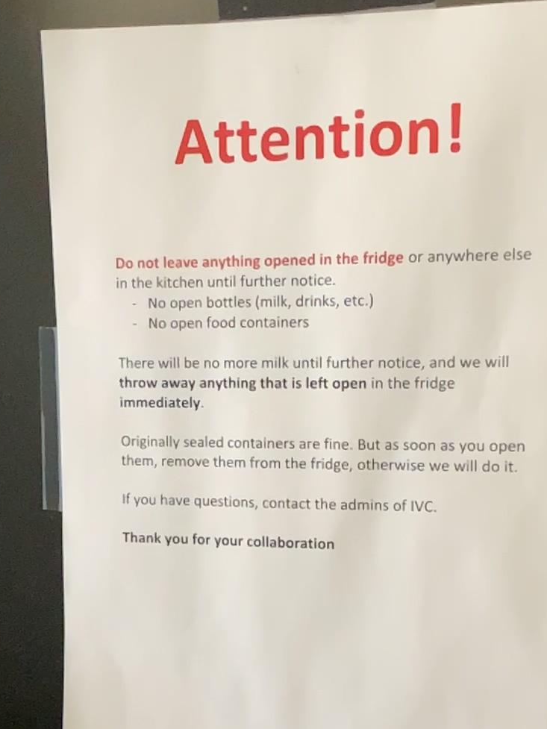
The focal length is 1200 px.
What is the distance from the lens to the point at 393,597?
0.45 metres

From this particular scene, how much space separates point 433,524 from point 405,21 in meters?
0.18

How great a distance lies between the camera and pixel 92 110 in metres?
0.47

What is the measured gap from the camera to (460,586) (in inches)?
17.5

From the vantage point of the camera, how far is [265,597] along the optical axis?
1.52ft

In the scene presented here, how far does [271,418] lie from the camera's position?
46 cm

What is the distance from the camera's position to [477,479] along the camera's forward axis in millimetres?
442

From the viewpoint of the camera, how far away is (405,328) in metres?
0.45

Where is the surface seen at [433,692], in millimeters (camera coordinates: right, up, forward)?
(61, -125, 450)

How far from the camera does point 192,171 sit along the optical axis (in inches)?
18.1

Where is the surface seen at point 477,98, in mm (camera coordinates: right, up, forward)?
(74, 95, 437)

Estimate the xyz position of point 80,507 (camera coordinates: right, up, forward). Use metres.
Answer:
(-0.08, -0.06, 0.47)

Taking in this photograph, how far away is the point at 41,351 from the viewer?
1.57 feet
